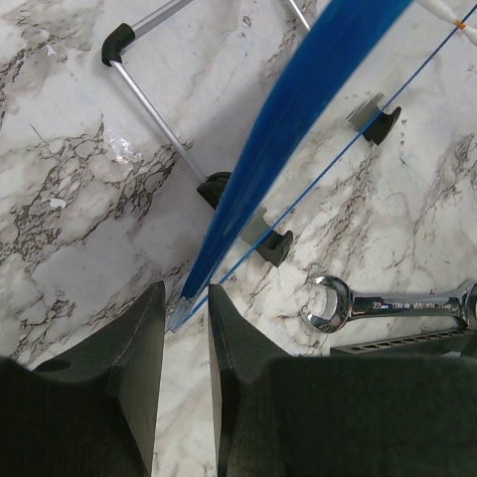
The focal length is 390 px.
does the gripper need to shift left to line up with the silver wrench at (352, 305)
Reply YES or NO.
NO
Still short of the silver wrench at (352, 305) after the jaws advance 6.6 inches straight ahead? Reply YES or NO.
NO
